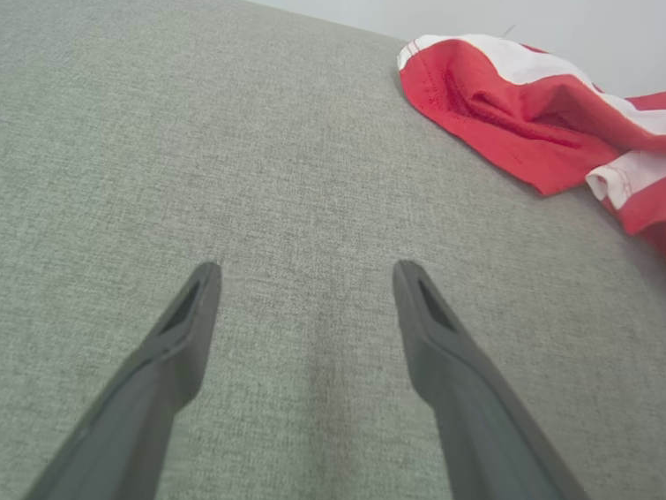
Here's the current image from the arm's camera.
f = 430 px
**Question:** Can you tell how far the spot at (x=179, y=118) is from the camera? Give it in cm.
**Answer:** 20.8cm

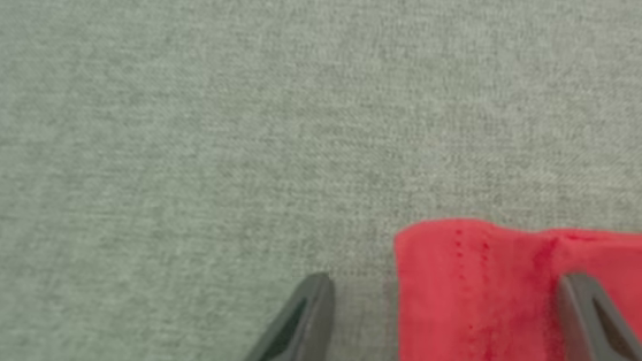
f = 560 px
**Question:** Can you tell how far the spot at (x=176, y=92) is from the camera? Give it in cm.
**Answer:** 13.7cm

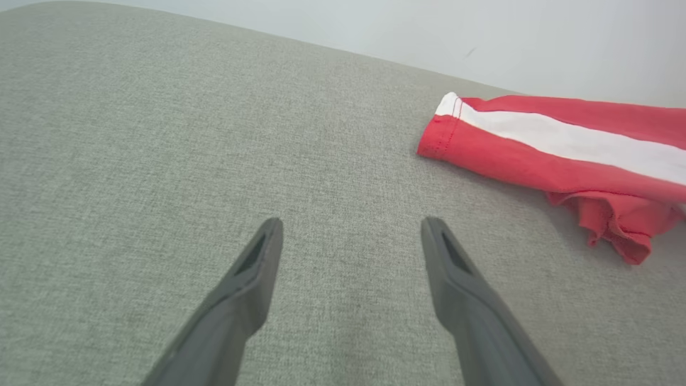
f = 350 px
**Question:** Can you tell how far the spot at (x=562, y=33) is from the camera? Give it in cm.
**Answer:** 58.6cm

